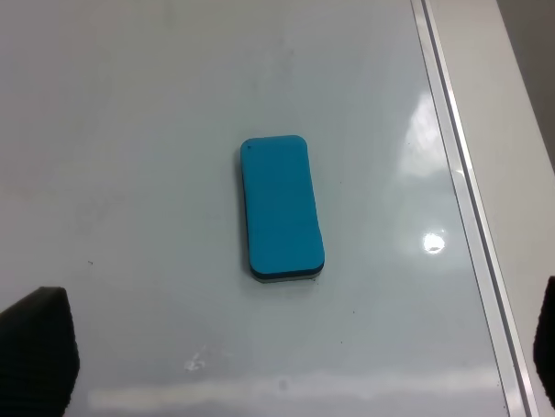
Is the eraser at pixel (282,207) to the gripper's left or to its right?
Left.

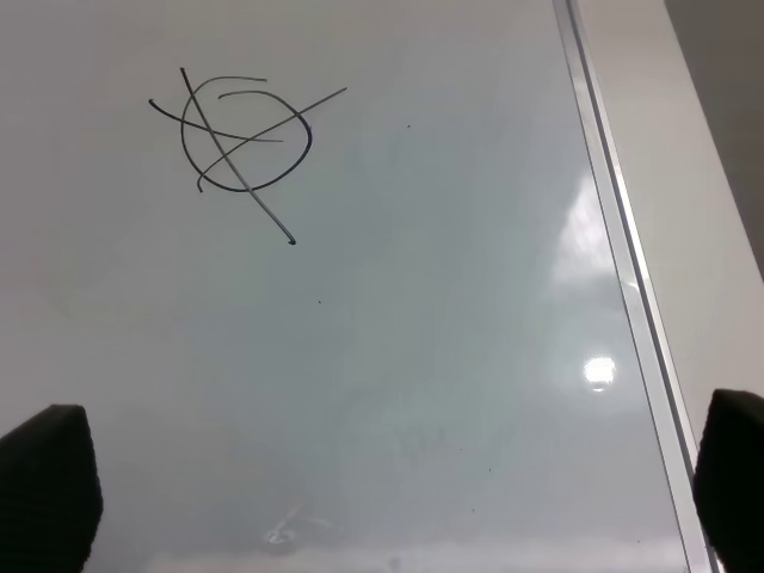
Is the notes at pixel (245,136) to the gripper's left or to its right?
Left.

